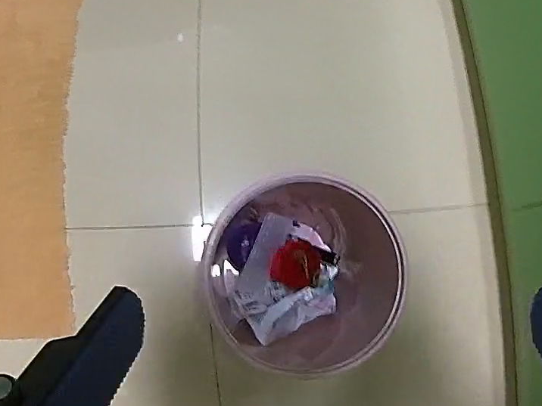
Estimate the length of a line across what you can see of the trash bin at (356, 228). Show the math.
Actual size ~ 21.3 cm
Edges: (200, 275), (406, 275)
Apparent size = 406 - 200 = 206 px
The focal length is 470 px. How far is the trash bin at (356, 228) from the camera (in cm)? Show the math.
Distance = focal length * actual size / apparent size = 470 * 21.3 / 206 = 48.6 cm
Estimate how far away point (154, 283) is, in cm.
59.0
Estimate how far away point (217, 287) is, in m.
0.55
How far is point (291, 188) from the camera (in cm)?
49.9
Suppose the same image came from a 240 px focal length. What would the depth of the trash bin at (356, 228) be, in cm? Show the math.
Distance = focal length * actual size / apparent size = 240 * 21.3 / 206 = 24.8 cm
